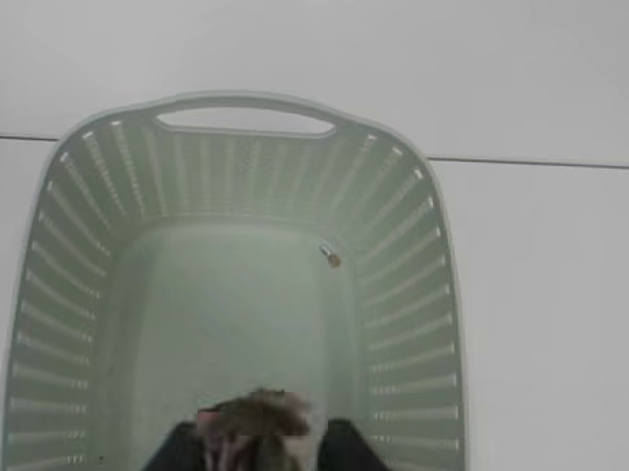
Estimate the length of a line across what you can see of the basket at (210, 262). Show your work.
Actual size ≈ 15.9 cm
Opposite edges: (11, 347), (458, 315)
Size in pixels = √((458 − 11)² + (347 − 315)²) = 448 px
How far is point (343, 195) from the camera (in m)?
0.301
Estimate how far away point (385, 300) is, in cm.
30.4
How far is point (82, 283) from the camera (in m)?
0.290
